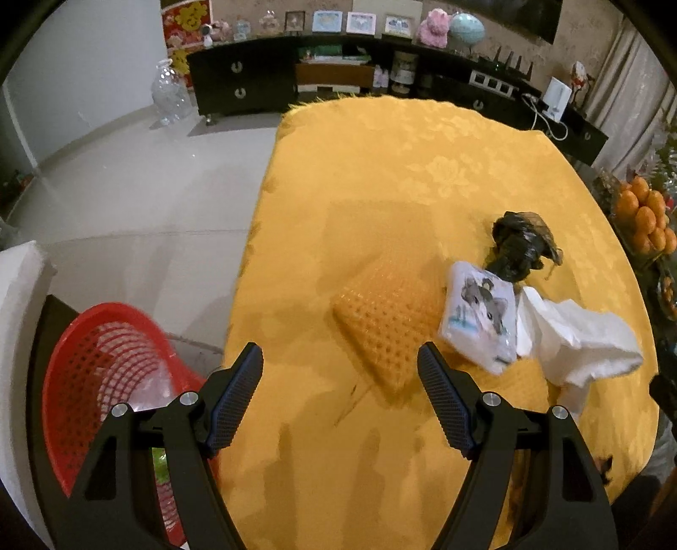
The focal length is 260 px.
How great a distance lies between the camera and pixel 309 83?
94.0 cm

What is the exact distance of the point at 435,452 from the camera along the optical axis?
12.9 centimetres

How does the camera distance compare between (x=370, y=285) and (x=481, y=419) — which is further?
(x=370, y=285)

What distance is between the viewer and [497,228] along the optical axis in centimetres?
20.3

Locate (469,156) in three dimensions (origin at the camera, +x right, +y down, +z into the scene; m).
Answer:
(0.179, -0.172, 0.296)

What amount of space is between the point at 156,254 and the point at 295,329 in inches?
28.73

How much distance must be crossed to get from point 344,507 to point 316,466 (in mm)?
32

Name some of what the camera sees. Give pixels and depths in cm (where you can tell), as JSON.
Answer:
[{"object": "crumpled white tissue", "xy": [579, 339]}, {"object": "red basket", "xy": [101, 364]}, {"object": "yellow tablecloth", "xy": [402, 161], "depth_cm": 26.9}, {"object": "glass jar", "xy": [169, 93]}, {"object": "yellow foam net", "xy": [387, 322]}, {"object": "dark cabinet", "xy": [245, 85], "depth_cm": 88.1}]

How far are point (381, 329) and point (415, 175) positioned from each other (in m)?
0.18

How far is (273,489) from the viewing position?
11.4 cm

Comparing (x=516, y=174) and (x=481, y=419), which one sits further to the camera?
(x=516, y=174)

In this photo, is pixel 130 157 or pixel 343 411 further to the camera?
pixel 130 157

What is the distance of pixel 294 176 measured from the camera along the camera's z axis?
0.24m

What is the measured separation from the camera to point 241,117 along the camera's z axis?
107.7 cm

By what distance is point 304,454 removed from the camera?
0.418ft

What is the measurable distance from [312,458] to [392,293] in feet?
0.40

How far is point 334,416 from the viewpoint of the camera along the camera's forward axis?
0.14m

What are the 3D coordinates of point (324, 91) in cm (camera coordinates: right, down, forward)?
(-6.7, -88.2, 98.0)
